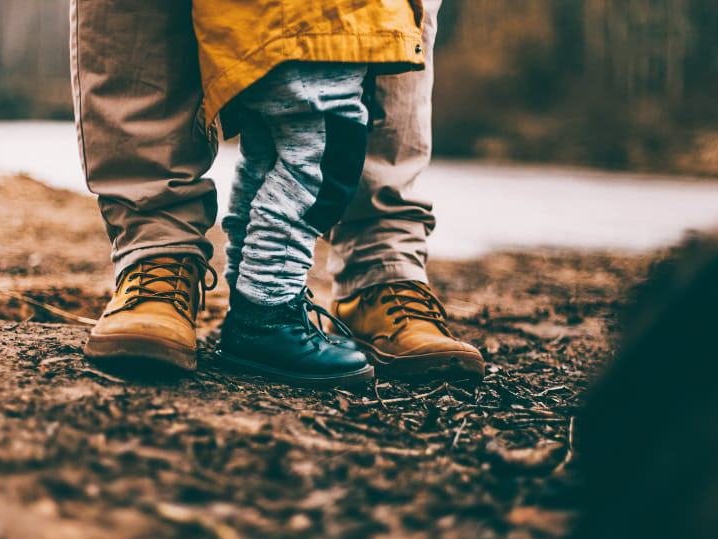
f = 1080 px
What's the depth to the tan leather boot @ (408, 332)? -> approximately 111.0 cm
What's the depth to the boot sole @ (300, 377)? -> approximately 103.0 cm
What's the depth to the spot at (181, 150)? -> approximately 108.3 cm
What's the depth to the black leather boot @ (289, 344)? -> approximately 103.0 cm
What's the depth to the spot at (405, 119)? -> approximately 116.9 cm
